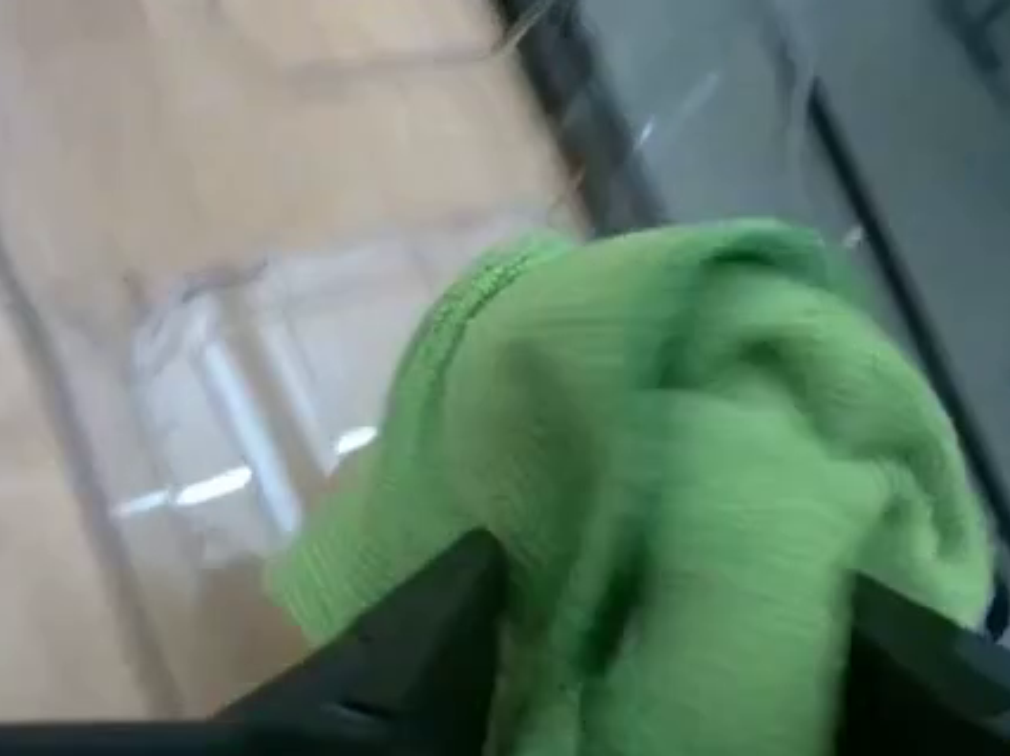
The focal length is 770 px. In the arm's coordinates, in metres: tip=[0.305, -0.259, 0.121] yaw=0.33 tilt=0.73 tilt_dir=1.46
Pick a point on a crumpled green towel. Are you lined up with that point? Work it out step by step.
Crumpled green towel: at (691, 451)
Spot straight below the gripper: (628, 562)
Error right in the picture ≈ -0.008 m (measured in the arm's xy plane; from this camera angle, the point appears right of the landing spot)
Error up in the picture ≈ 0.007 m
Picture right, in the arm's axes = (cos(yaw), sin(yaw)) = (cos(0.33), sin(0.33)) = (0.946, 0.324)
Picture up, in the arm's axes = (-sin(yaw), cos(yaw)) = (-0.324, 0.946)
Move = error right × picture right + error up × picture up = -0.008 × (0.946, 0.324) + 0.007 × (-0.324, 0.946) = (-0.010, 0.004) m
Goal = tip + move = (0.305, -0.259) + (-0.010, 0.004) = (0.295, -0.255) m
Length of the move = √((-0.010)² + 0.004²) = 0.011 m
Lined up (within 0.02 m)? 0.011 < 0.02, so yes
